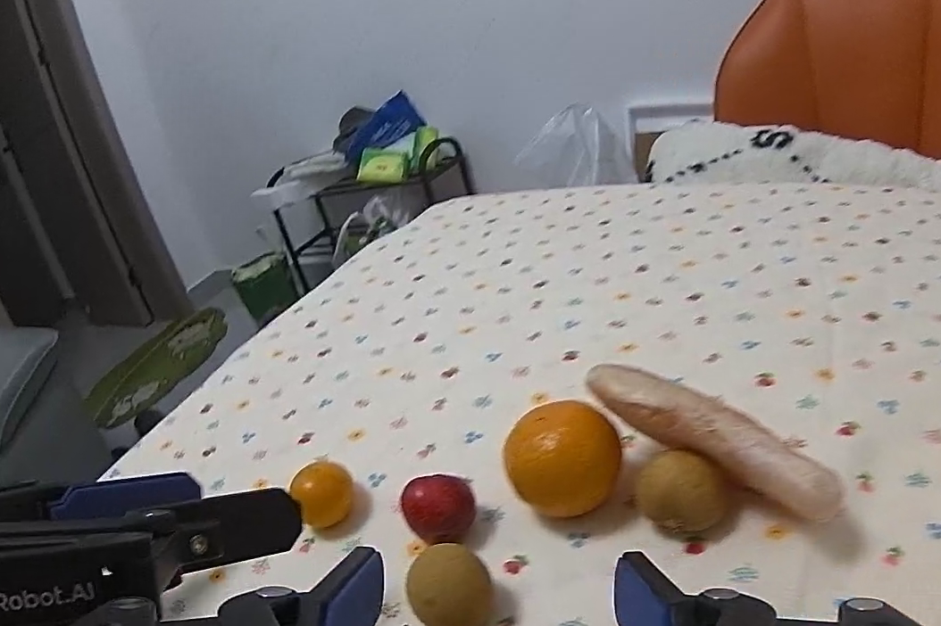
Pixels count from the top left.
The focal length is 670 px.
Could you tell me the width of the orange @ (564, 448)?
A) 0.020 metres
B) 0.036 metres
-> B)
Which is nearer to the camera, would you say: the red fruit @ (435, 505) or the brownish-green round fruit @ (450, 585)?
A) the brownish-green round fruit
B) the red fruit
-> A)
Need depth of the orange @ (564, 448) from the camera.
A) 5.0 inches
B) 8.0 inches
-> B)
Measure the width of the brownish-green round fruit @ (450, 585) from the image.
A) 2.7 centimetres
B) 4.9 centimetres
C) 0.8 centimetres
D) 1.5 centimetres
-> A)
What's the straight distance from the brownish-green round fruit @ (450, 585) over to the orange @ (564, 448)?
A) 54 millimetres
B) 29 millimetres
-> A)
